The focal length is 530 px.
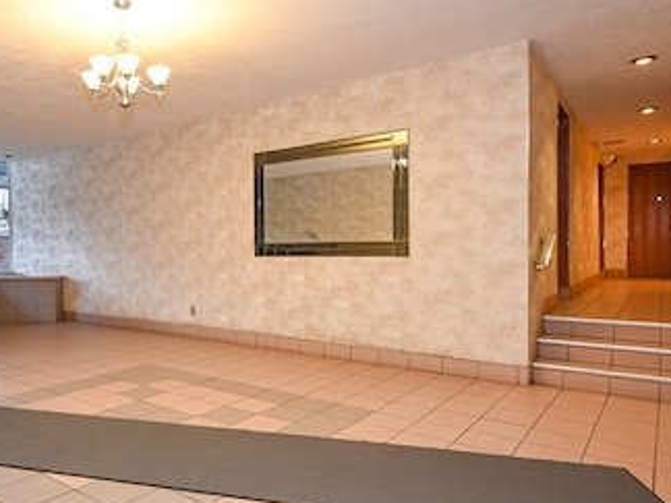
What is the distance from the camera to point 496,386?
16.1 feet

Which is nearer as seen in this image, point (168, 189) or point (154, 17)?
point (154, 17)

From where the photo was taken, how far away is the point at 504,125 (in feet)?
16.3

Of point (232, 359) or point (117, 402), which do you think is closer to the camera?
point (117, 402)

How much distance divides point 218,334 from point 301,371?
5.94ft

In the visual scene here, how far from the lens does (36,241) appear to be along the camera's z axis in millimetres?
8555

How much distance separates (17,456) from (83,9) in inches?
115

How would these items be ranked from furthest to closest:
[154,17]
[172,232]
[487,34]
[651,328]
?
1. [172,232]
2. [651,328]
3. [487,34]
4. [154,17]

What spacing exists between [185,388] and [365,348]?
1.99 m

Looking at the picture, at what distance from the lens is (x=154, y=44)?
4073 mm

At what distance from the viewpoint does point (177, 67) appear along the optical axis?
4.66m

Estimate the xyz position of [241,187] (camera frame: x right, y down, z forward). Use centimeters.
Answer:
(-119, -78, 638)

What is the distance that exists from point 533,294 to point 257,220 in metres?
2.90

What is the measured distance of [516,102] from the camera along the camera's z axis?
16.2 feet

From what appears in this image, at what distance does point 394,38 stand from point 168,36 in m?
1.79

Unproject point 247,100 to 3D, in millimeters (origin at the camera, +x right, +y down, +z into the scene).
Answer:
(-1039, -1714, 5939)

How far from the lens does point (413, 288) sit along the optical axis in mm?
5381

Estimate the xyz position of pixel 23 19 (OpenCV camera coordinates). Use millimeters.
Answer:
(-2216, -1668, 3364)

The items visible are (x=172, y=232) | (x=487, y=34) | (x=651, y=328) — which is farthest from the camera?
(x=172, y=232)

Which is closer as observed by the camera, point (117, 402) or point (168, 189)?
point (117, 402)

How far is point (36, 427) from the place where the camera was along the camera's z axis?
10.4 feet

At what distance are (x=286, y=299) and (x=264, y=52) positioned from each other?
9.03 feet

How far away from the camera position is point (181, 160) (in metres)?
6.85
